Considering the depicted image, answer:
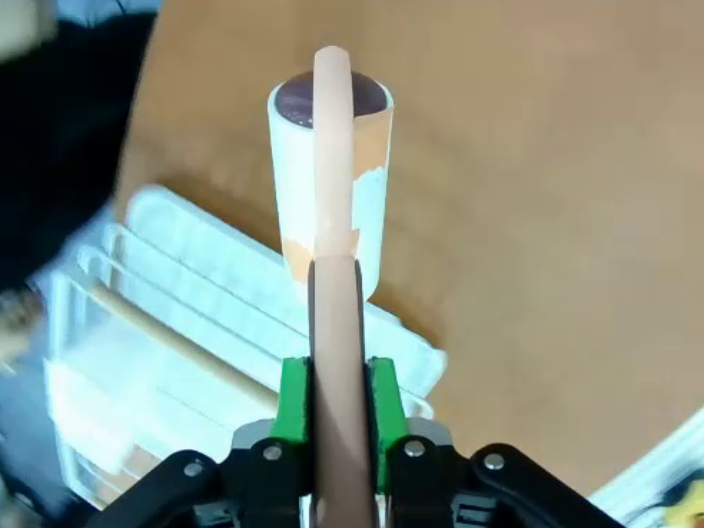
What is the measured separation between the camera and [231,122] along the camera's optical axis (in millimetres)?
400

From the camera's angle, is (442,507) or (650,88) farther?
(650,88)

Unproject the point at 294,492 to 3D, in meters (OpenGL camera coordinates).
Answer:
(-0.011, -0.044, -0.092)

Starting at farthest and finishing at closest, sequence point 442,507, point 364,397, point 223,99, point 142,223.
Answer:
point 142,223
point 223,99
point 364,397
point 442,507

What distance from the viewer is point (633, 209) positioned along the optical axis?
1.105 feet

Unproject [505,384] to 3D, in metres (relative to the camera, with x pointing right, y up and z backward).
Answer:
(0.142, -0.112, -0.459)

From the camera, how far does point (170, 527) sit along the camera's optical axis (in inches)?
3.50

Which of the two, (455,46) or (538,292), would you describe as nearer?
(455,46)

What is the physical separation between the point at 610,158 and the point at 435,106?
12.8 centimetres

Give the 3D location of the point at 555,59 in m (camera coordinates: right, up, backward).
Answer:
(0.132, 0.132, -0.301)

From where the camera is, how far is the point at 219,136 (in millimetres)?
411

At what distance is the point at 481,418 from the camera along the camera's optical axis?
19.42 inches

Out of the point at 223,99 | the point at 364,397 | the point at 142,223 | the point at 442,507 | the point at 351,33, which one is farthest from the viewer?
the point at 142,223

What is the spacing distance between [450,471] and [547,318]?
0.336 meters

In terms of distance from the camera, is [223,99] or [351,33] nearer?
[351,33]

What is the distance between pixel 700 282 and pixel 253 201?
37.5cm

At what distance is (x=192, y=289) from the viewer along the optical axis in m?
0.479

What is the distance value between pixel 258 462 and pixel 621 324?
37.5 cm

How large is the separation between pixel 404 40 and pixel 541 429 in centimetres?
38.3

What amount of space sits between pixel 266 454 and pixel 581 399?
1.379 feet

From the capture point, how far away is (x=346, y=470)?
0.118 m

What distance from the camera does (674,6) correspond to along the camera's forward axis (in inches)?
10.02

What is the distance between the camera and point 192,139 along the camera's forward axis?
0.420 m
